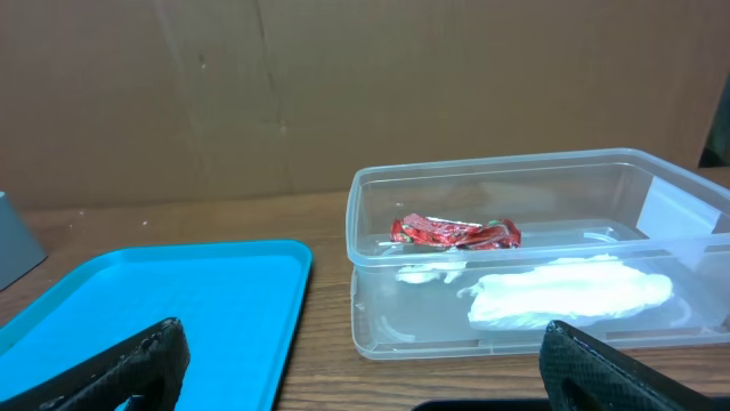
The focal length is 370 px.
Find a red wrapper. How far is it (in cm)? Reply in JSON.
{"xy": [419, 230], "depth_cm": 39.8}
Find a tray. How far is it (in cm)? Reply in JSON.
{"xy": [229, 285], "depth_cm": 42.4}
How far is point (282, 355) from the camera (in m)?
0.31
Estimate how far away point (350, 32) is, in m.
0.53
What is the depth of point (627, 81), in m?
0.54
